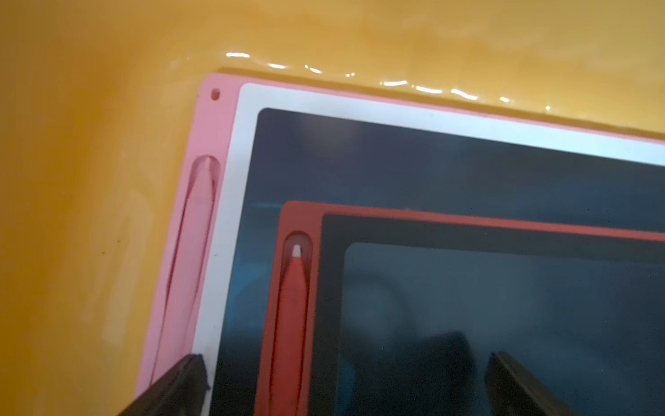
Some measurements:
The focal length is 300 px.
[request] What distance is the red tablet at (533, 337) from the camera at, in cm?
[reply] approximately 11.1 centimetres
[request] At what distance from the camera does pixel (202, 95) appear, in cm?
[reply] approximately 11.6 centimetres
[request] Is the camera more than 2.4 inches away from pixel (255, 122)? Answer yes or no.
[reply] yes
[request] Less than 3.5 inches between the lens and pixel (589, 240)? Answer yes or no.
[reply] no
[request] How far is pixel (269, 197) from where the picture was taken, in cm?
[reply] approximately 11.2 centimetres
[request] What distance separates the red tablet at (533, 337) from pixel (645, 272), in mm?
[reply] approximately 57 millimetres
